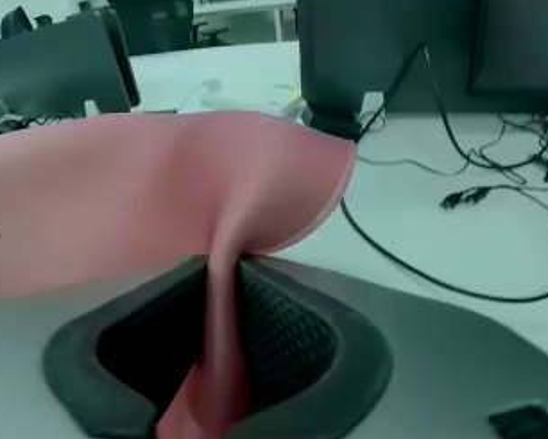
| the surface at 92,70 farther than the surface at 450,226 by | 12.6cm. |
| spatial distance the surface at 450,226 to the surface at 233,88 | 49.3cm. |
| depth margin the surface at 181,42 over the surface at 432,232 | 63.6cm. |
